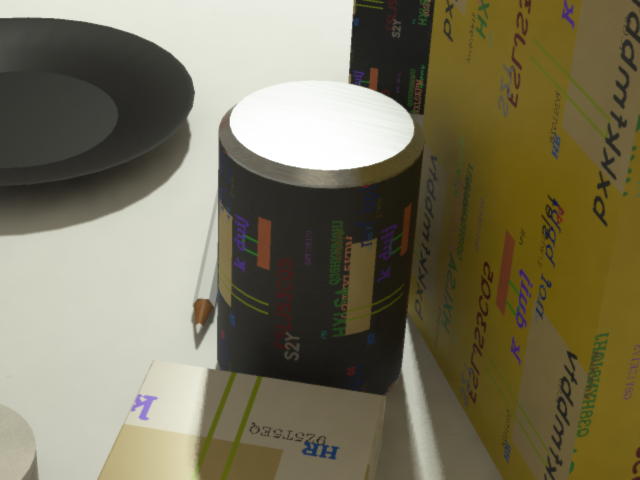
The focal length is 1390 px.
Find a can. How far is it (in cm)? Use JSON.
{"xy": [316, 234], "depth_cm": 47.9}
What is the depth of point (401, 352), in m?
0.540
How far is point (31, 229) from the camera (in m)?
0.630
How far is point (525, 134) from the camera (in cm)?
45.0
